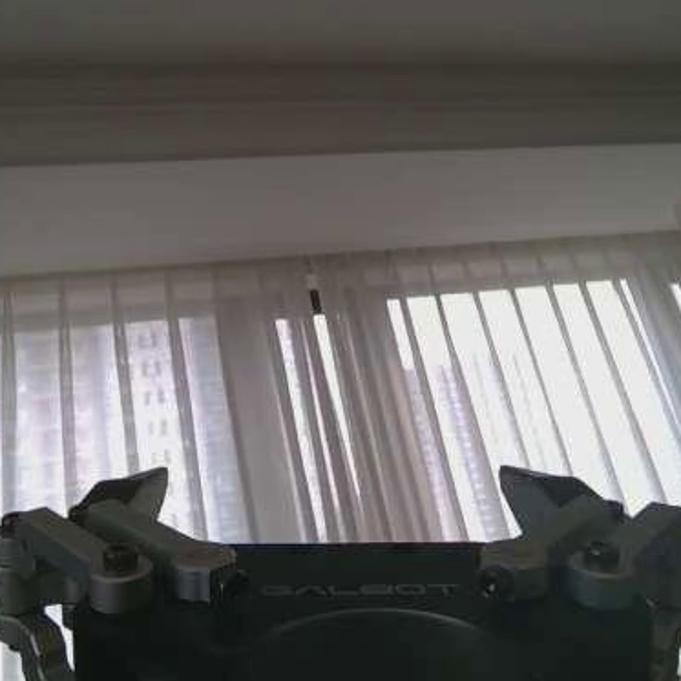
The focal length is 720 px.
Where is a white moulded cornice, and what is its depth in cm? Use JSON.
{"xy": [298, 97], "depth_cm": 202.7}
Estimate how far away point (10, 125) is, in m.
1.832
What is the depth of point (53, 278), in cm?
264.2
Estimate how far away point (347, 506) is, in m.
2.550
